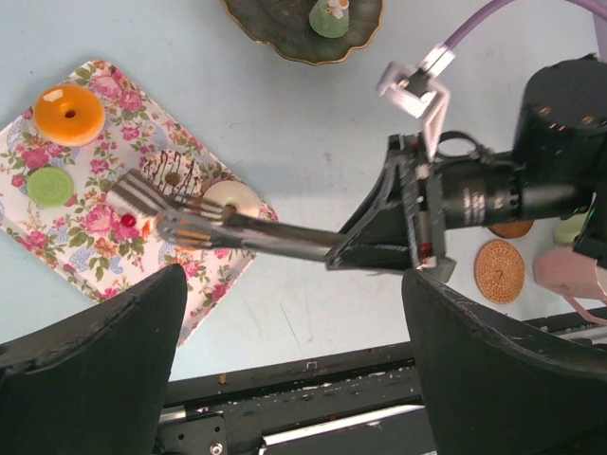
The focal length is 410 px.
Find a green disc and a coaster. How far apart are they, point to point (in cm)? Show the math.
Green disc: at (49, 186), depth ≈ 44.3 cm
Coaster: at (500, 270), depth ≈ 63.7 cm
Gap in the image plane ≈ 60.0 cm
Depth gap = 63.7 − 44.3 = 19.4 cm
Straight-line distance = √(gap in the image plane² + depth gap²) = √(60.0² + 19.4²) = 63.1 cm
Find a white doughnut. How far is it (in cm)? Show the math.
Location: (231, 197)
Opposite edges: (210, 185), (262, 206)
Apparent span = √((262 − 210)² + (206 − 185)²) = 56 px
Physical span ≈ 6.6 cm
Depth = focal length × physical span ÷ apparent span = 410 × 6.6 ÷ 56 = 48.3 cm
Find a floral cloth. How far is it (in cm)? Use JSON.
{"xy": [6, 161], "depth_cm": 43.6}
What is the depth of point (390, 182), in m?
0.30
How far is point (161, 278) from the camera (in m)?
0.13
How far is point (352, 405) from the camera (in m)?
0.53
